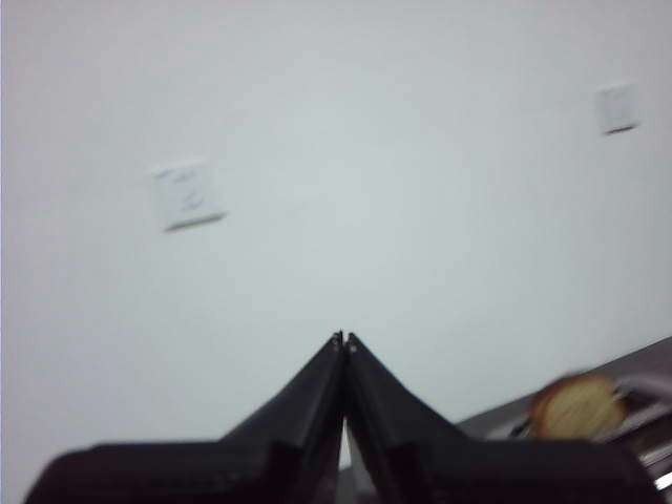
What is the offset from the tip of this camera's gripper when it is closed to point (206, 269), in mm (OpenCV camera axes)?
(-229, 1, 663)

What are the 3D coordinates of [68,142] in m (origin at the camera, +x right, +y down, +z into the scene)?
(-0.426, -0.171, 0.742)

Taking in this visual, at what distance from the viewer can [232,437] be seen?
7.7 centimetres

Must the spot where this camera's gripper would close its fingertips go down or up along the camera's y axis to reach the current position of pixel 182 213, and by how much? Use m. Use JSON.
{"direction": "up", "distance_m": 0.092}

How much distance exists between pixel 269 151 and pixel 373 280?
0.29 meters

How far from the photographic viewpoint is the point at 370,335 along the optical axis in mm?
862

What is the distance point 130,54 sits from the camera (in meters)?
0.77

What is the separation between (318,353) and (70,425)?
0.79 m

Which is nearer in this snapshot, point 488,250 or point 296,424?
point 296,424

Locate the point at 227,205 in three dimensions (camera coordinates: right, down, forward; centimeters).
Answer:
(-19.6, -8.0, 80.2)

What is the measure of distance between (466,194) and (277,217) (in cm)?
36.4

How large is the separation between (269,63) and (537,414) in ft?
2.23

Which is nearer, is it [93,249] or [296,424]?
[296,424]

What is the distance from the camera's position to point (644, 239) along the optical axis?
1041 millimetres

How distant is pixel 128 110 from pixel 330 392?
79.4 cm

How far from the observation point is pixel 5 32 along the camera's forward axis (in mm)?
725

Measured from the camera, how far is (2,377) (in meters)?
0.71

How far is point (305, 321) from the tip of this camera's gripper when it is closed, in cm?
71.7

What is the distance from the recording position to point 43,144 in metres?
0.73

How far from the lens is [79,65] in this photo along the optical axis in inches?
29.59

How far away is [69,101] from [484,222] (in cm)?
74.3

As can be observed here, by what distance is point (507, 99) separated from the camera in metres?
0.94

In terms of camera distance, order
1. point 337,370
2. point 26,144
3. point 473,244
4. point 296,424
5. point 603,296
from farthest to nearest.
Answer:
point 603,296 → point 473,244 → point 26,144 → point 337,370 → point 296,424

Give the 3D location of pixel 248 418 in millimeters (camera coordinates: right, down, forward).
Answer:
(-17, 30, 87)

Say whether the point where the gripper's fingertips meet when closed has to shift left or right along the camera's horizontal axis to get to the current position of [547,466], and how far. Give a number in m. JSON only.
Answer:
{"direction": "right", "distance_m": 0.023}

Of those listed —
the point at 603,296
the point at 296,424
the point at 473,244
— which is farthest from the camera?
the point at 603,296

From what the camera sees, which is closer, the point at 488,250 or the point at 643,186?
the point at 488,250
